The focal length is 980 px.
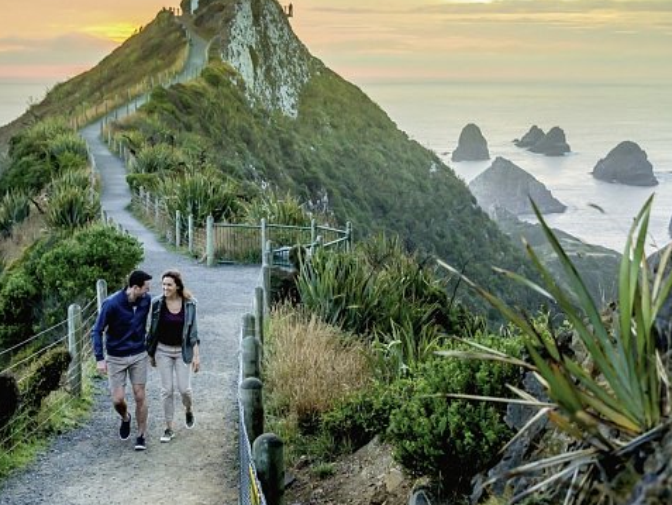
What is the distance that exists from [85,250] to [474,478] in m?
11.9

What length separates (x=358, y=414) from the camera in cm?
961

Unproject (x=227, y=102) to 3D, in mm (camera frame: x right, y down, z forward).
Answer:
(-7010, -9705, 63514)

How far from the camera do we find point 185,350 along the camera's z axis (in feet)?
32.1

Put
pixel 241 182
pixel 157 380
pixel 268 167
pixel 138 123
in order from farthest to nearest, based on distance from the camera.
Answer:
1. pixel 268 167
2. pixel 138 123
3. pixel 241 182
4. pixel 157 380

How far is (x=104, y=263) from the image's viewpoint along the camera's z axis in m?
17.1

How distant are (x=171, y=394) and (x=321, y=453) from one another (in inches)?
67.0

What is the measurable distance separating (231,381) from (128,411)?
170cm

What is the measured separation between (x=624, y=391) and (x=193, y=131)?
48006mm

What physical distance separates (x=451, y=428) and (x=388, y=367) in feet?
15.3

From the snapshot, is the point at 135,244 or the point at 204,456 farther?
the point at 135,244

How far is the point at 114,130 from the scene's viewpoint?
4583cm

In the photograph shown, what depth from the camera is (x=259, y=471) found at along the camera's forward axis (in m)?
6.39

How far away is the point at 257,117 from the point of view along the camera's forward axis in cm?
7139

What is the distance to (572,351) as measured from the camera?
611cm

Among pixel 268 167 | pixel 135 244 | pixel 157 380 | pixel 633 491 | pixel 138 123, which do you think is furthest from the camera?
pixel 268 167

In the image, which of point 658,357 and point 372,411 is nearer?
point 658,357

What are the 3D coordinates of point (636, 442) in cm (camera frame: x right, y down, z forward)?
(122, 77, 395)

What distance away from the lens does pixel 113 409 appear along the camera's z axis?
38.4 ft

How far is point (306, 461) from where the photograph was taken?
9.62 meters

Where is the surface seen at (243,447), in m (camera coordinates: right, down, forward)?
(-0.77, 1.62, 8.20)

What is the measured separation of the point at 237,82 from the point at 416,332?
60.9 metres

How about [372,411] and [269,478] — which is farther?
[372,411]
